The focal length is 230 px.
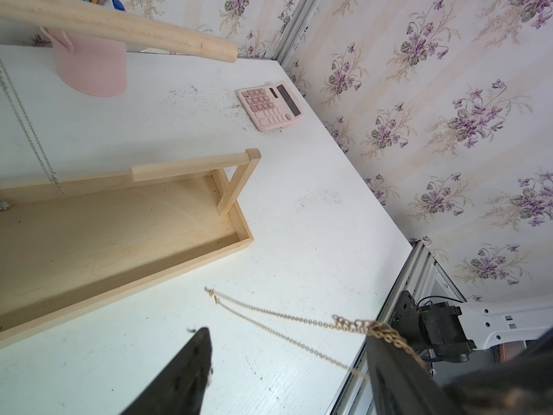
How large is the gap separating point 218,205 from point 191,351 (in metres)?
0.339

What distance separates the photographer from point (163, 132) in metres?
0.438

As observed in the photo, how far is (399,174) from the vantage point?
0.681 metres

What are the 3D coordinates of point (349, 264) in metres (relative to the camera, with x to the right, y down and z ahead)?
(0.166, 0.119, 0.513)

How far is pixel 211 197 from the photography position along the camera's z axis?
1.384 ft

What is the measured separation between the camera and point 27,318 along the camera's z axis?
26.0cm

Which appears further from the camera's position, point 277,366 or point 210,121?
point 210,121

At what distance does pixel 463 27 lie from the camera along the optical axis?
0.481 meters

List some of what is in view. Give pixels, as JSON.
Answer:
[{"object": "gold necklace", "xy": [383, 329]}]

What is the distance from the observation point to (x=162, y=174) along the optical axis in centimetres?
24.4

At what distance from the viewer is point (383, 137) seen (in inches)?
26.66

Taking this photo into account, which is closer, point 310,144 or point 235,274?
point 235,274

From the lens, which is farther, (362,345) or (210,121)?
(210,121)

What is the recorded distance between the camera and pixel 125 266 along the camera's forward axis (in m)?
0.319

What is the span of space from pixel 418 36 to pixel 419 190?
14.64 inches

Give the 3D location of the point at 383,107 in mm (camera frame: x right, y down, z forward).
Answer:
(311, -273, 648)

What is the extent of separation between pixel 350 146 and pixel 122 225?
0.655m

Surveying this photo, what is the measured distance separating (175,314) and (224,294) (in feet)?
0.224
